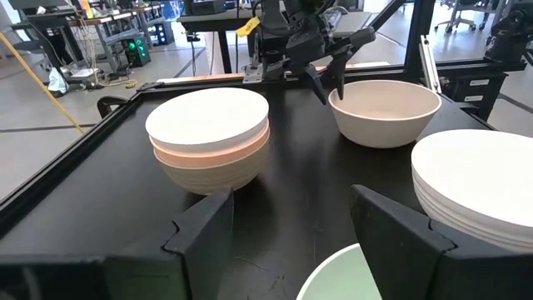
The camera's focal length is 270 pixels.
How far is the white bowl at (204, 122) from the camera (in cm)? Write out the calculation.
Real size ≈ 14.3 cm
Opposite edges: (146, 127), (268, 113)
Apparent size = √((268 - 146)² + (127 - 113)²) = 123 px
Distance = focal length · real size / apparent size = 270 · 14.3 / 123 = 31.4 cm
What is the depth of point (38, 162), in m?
2.481
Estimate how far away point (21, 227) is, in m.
0.358
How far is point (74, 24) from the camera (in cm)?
429.6
